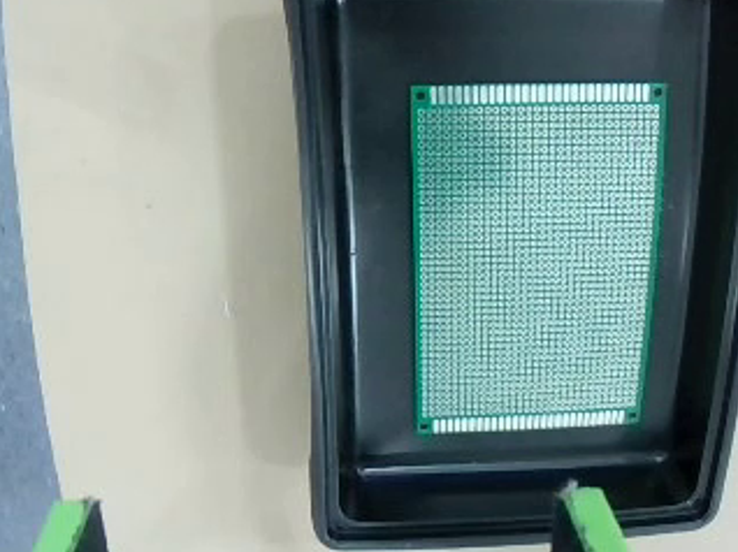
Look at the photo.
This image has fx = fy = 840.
In camera coordinates, the spot at pixel (212, 288) has a depth of 26.8 centimeters.
Looking through the camera, the spot at pixel (351, 202) is about 25.3 centimeters away.
The z-distance from the camera to the spot at pixel (31, 462) is 133.5 centimeters.
In the depth comparison of the spot at pixel (179, 527) and the spot at pixel (305, 126), the closer one is the spot at pixel (305, 126).
The distance from the camera to the spot at pixel (648, 93) is 24.2 centimeters.
